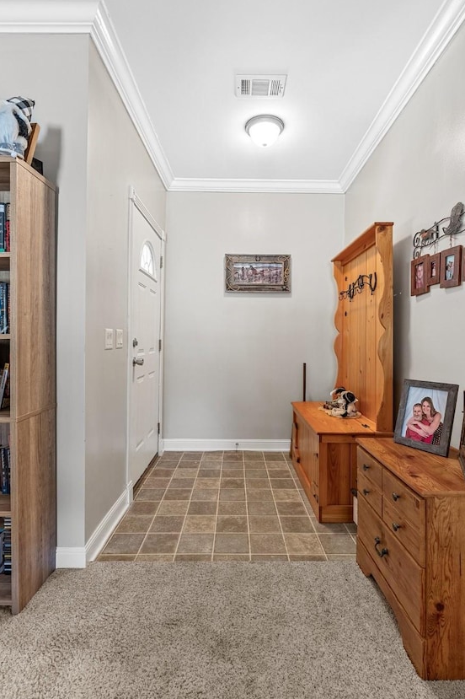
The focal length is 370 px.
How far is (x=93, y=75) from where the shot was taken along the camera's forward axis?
6.02 ft

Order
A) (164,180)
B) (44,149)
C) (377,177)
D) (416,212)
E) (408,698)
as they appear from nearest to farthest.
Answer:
1. (408,698)
2. (44,149)
3. (416,212)
4. (377,177)
5. (164,180)

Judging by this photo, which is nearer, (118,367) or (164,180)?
(118,367)

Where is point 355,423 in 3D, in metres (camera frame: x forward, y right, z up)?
(2.55, 0.85, -0.50)

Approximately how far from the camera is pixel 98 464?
2055mm

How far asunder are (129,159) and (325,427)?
86.9 inches

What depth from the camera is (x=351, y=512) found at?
236 cm

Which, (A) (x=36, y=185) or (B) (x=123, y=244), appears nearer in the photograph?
(A) (x=36, y=185)

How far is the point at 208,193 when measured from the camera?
12.2ft

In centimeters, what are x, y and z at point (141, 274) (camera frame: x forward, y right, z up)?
(284, -70, 58)

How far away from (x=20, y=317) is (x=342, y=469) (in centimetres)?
198

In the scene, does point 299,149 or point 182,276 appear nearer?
point 299,149

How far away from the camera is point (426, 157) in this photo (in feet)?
6.61

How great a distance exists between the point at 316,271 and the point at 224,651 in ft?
10.3

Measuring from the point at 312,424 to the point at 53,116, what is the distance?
2299mm

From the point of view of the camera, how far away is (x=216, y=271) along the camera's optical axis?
3.74 meters

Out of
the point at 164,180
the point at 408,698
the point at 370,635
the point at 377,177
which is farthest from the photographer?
the point at 164,180

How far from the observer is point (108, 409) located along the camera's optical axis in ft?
7.14

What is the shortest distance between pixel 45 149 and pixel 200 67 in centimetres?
104

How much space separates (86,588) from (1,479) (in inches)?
24.8

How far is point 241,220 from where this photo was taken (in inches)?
147

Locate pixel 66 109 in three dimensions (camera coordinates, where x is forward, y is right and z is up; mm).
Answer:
(1781, -814, 1177)

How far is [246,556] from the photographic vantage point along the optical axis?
2.00 metres
